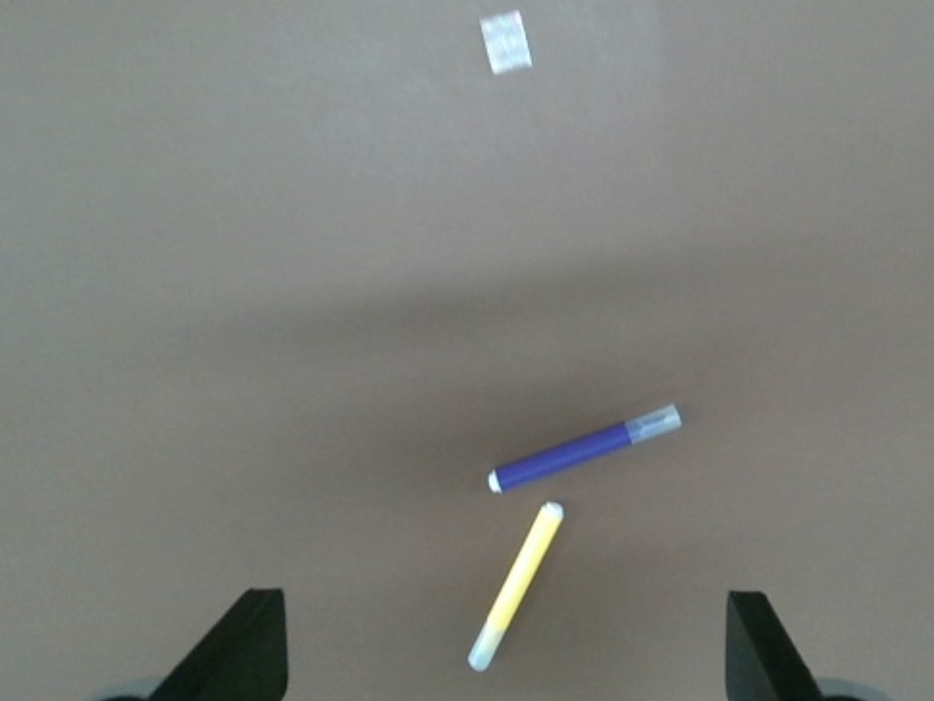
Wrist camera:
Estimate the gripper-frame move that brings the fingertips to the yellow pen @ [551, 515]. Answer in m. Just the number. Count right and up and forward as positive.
[0.008, -0.092, 0.326]
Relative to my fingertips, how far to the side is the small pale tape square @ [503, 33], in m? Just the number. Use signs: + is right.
-0.020
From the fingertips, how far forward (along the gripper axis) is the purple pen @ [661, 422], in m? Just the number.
0.330
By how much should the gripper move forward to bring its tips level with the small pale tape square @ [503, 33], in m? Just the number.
0.291
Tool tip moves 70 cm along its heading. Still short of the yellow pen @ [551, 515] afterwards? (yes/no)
no
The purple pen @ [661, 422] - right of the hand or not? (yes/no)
yes
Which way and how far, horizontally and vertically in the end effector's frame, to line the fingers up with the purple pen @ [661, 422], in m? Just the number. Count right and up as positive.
[0.080, -0.031]
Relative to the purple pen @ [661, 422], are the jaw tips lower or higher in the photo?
lower
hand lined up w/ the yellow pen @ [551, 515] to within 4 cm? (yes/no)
no
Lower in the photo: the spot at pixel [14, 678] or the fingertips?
the spot at pixel [14, 678]
